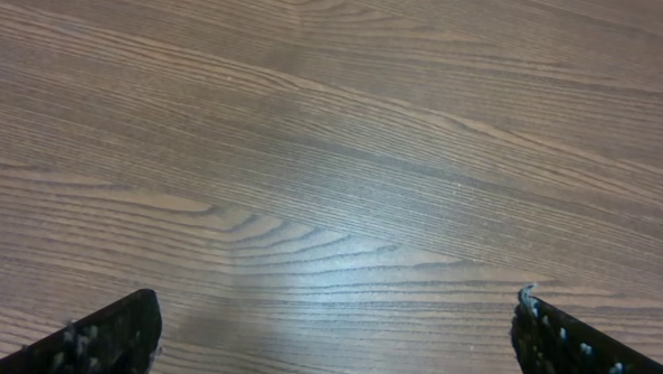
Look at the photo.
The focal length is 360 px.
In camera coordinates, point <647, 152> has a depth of seventeen inches.
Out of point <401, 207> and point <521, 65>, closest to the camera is point <401, 207>.
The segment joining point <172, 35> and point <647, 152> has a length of twenty-three inches.
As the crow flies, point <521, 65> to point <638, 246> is ten inches.
